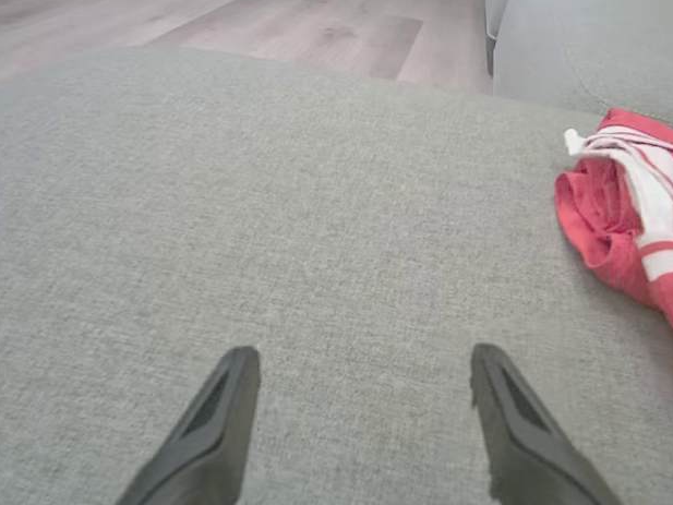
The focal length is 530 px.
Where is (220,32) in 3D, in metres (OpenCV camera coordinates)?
(-0.362, -0.690, 1.790)

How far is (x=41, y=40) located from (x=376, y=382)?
68.23 inches

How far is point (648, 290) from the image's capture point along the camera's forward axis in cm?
18.5

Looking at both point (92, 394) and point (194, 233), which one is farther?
point (194, 233)

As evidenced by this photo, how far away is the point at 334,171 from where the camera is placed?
26.1 cm

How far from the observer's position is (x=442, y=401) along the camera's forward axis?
0.516 ft

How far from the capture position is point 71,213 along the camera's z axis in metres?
0.22

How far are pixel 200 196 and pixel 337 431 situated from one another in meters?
0.13

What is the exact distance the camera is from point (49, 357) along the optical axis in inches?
6.48

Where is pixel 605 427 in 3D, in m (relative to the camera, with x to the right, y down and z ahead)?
(0.082, 0.052, 0.152)

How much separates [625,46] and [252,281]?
675 millimetres

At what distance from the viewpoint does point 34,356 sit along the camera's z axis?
0.17 metres

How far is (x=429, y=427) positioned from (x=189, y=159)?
17.8 centimetres

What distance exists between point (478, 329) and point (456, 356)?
0.02 m

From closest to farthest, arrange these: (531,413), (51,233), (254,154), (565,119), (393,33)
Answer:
1. (531,413)
2. (51,233)
3. (254,154)
4. (565,119)
5. (393,33)

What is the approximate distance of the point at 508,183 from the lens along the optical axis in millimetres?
263

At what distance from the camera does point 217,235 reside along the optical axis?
0.21 meters

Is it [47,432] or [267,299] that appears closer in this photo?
[47,432]

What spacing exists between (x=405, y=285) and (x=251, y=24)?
1.89 metres

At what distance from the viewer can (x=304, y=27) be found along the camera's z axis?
1957 millimetres

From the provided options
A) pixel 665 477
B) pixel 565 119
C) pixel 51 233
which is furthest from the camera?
pixel 565 119

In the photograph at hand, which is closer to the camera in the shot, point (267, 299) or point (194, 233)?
point (267, 299)

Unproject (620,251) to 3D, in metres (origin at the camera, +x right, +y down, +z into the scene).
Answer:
(0.102, -0.001, 0.189)
